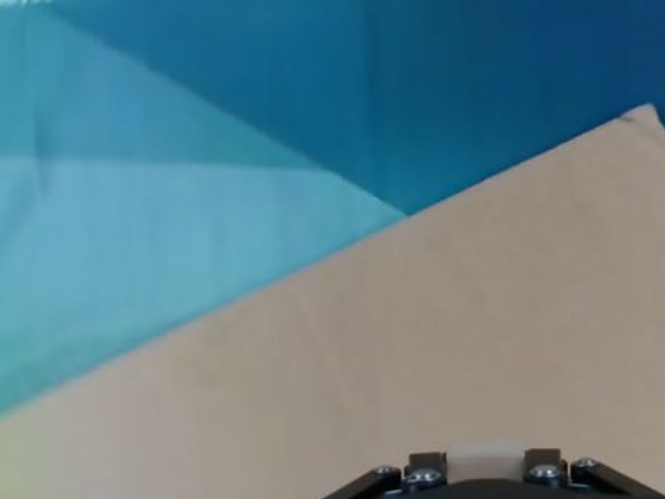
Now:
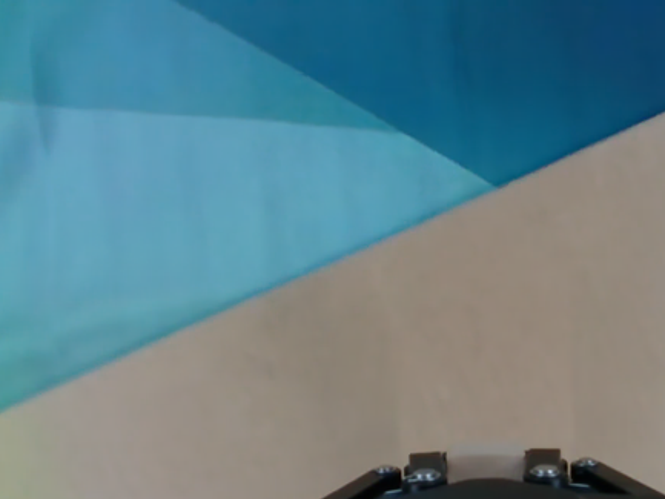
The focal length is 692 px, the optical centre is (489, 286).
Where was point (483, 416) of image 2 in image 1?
[393, 422]
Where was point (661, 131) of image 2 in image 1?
[555, 162]
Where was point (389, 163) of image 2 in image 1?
[315, 198]
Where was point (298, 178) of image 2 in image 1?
[239, 213]
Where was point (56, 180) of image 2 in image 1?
[47, 219]
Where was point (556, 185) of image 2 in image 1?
[460, 213]
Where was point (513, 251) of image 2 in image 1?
[421, 273]
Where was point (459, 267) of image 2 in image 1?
[374, 289]
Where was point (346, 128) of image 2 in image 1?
[279, 169]
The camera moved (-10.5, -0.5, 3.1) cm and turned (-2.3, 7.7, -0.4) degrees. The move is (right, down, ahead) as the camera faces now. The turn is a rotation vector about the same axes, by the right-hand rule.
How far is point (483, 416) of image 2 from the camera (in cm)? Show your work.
In image 1: (393, 422)
Lens distortion: small
With the camera's turn undone = (393, 422) rotated by (2.3, -7.7, 0.4) degrees = (296, 396)
Parallax in x = 296 - 483 = -187 px
Pixels from centre = 296 - 489 = -193 px
Depth = (focal length * move right - pixels from centre * move ahead) / parallax = (692 * (-10.5) - (-193) * 3.1) / (-187) = (-7266 - (-598.3)) / (-187) = -6667.7 / (-187) = 35.7 cm
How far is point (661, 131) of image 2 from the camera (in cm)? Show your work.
In image 1: (555, 162)
Lens distortion: small
With the camera's turn undone = (555, 162) rotated by (2.3, -7.7, 0.4) degrees = (463, 134)
Parallax in x = 463 - 661 = -198 px
Pixels from centre = 463 - 489 = -26 px
Depth = (focal length * move right - pixels from centre * move ahead) / parallax = (692 * (-10.5) - (-26) * 3.1) / (-198) = (-7266 - (-80.6)) / (-198) = -7185.4 / (-198) = 36.3 cm
